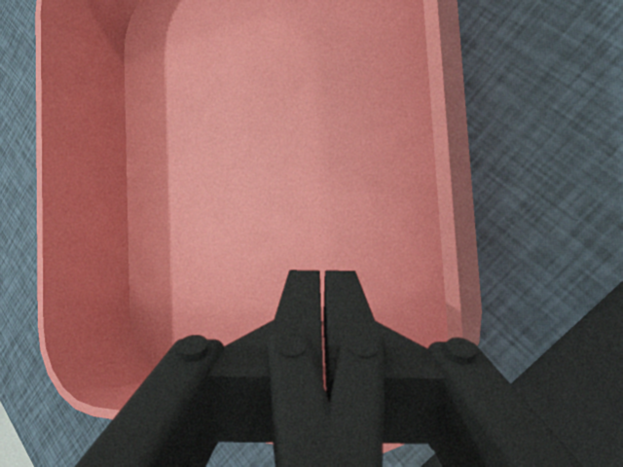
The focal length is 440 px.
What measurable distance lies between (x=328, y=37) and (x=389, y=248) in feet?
0.257

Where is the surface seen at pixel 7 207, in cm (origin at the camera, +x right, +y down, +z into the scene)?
(-16.9, -1.4, 24.5)

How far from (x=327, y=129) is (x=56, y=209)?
0.108 m

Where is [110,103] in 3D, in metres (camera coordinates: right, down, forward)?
(-0.089, -0.057, 0.195)

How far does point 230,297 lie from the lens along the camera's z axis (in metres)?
0.171

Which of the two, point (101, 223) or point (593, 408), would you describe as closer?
point (593, 408)

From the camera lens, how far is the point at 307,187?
15.8 cm

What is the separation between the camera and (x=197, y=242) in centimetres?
18.0

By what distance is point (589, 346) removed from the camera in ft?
0.403

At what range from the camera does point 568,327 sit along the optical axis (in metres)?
0.123

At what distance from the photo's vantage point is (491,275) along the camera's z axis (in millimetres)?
133

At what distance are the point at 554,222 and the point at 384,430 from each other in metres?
0.087

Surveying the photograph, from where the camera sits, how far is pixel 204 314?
0.579ft

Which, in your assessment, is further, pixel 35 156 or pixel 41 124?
pixel 35 156

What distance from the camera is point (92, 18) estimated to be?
189 mm

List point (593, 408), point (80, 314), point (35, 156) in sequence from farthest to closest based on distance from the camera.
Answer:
point (35, 156) → point (80, 314) → point (593, 408)

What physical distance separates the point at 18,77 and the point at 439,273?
0.251m

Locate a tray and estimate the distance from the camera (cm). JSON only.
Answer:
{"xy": [243, 174], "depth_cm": 17.1}
